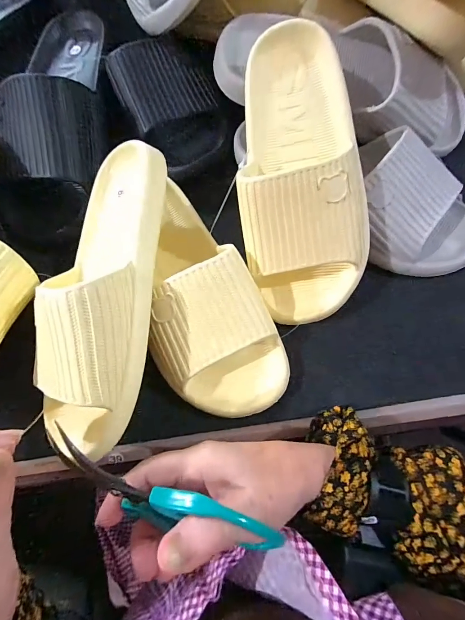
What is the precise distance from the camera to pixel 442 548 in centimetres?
21.5

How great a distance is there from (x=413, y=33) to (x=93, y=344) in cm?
40.3

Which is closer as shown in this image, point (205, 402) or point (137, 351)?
point (137, 351)

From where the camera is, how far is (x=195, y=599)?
20.1 centimetres

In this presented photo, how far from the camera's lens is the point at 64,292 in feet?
0.62

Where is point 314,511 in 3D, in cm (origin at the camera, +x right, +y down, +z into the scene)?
(5.5, 13.5, 21.3)

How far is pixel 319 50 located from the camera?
26.6cm

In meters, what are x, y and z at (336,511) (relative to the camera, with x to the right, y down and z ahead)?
(0.069, 0.133, 0.210)

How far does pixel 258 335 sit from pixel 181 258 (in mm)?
113

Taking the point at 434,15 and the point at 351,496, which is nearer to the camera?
the point at 351,496

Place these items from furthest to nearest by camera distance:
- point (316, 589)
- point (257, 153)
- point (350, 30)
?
point (350, 30), point (257, 153), point (316, 589)

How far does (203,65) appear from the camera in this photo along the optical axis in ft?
1.09

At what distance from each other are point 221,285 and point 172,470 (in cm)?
13.1

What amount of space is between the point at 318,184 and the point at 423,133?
6.64 inches

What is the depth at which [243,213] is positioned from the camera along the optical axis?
9.92 inches

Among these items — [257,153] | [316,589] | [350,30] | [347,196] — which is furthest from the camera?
[350,30]

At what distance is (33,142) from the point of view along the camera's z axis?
0.31 metres

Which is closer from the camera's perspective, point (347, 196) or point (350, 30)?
point (347, 196)

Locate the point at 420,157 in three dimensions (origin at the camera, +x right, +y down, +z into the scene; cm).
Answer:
(17.2, -14.0, 29.0)

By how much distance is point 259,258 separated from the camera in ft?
0.85

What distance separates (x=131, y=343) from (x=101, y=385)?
1.35 inches

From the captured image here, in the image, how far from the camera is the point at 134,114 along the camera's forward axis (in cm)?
31.8

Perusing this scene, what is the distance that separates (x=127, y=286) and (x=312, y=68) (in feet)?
0.79
